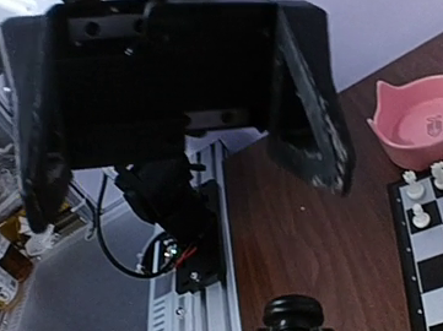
(1) Tell me the distance from the camera to the pink bowl at x=428, y=121.
Solution: 0.44 m
(2) which one closer to camera, the surface at x=152, y=190 or the surface at x=89, y=29?
Solution: The surface at x=89, y=29
(3) Looking at this photo, would you say the surface at x=111, y=314 is nearer to the camera than the surface at x=156, y=147?
Solution: Nope
(4) How far does the camera sit from the surface at x=99, y=117?
Solution: 0.17 m
